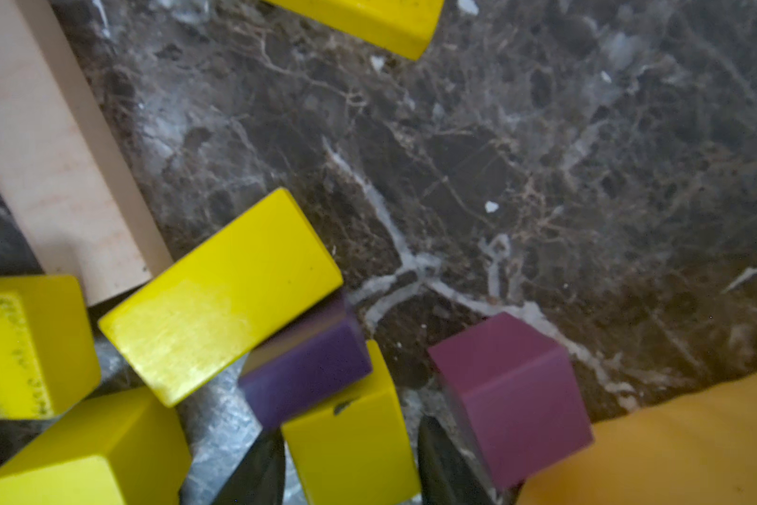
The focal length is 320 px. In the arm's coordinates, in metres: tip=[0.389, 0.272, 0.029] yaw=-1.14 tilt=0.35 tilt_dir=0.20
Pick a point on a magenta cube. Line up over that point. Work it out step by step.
Magenta cube: pixel (511, 390)
Where the gripper would land: (352, 435)
Gap right in the image ≈ 0.040 m
Gap up in the image ≈ 0.020 m
Image right, in the arm's axes = (cos(yaw), sin(yaw)) = (cos(-1.14), sin(-1.14)) = (0.418, -0.909)
Image up, in the arm's axes = (-sin(yaw), cos(yaw)) = (0.909, 0.418)
Move = gap right · image right + gap up · image up = 0.040 · (0.418, -0.909) + 0.020 · (0.909, 0.418) = (0.035, -0.028) m
Target = tip + move = (0.389, 0.272) + (0.035, -0.028) = (0.424, 0.244) m
Distance to move = √(0.035² + (-0.028)²) = 0.045 m
Lined up already (within 0.02 m)? 0.045 ≥ 0.02, so no
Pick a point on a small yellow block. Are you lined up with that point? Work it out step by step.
Small yellow block: pixel (350, 464)
Where the gripper would land: (352, 435)
Gap right in the image ≈ -0.001 m
Gap up in the image ≈ 0.005 m, ignoring height (the point only appears below the landing spot because of the viewpoint)
Image right, in the arm's axes = (cos(yaw), sin(yaw)) = (cos(-1.14), sin(-1.14)) = (0.418, -0.909)
Image up, in the arm's axes = (-sin(yaw), cos(yaw)) = (0.909, 0.418)
Move = gap right · image right + gap up · image up = -0.001 · (0.418, -0.909) + 0.005 · (0.909, 0.418) = (0.004, 0.003) m
Target = tip + move = (0.389, 0.272) + (0.004, 0.003) = (0.393, 0.275) m
Distance to move = √(0.004² + 0.003²) = 0.005 m
Lined up (within 0.02 m)? 0.005 < 0.02, so yes
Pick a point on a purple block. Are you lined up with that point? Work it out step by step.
Purple block: pixel (306, 370)
Where the gripper would land: (352, 435)
Gap right in the image ≈ -0.012 m
Gap up in the image ≈ 0.027 m
Image right, in the arm's axes = (cos(yaw), sin(yaw)) = (cos(-1.14), sin(-1.14)) = (0.418, -0.909)
Image up, in the arm's axes = (-sin(yaw), cos(yaw)) = (0.909, 0.418)
Move = gap right · image right + gap up · image up = -0.012 · (0.418, -0.909) + 0.027 · (0.909, 0.418) = (0.020, 0.022) m
Target = tip + move = (0.389, 0.272) + (0.020, 0.022) = (0.409, 0.294) m
Distance to move = √(0.020² + 0.022²) = 0.030 m
Lined up (within 0.02 m)? 0.030 ≥ 0.02, so no
